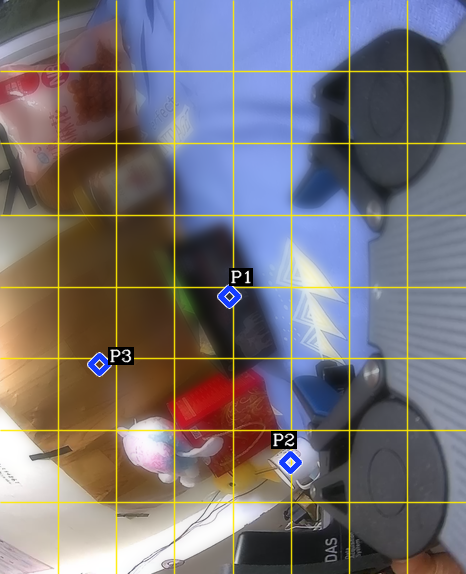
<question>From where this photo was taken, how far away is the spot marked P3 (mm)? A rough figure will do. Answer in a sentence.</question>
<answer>That's 472 mm.</answer>
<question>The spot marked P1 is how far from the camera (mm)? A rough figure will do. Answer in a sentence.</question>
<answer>I'd estimate 340 mm.</answer>
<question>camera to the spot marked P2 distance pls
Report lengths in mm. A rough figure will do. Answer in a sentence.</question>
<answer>Its depth is about 433 mm.</answer>
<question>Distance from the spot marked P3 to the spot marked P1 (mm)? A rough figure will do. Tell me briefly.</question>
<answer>roughly 321 mm</answer>
